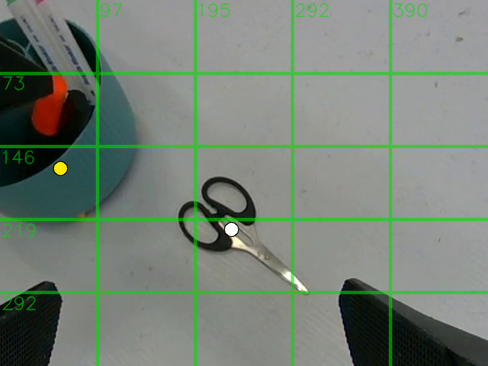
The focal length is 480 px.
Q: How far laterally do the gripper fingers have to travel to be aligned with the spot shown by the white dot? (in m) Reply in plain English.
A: With respect to the gripper tips, the lateral displacement of the spot shown by the white dot is 0.022 metres to the right.
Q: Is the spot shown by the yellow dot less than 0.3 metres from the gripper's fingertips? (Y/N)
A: Y.
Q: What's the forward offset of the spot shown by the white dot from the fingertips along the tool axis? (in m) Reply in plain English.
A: To be level with the spot shown by the white dot, the gripper must still advance 0.154 metres.
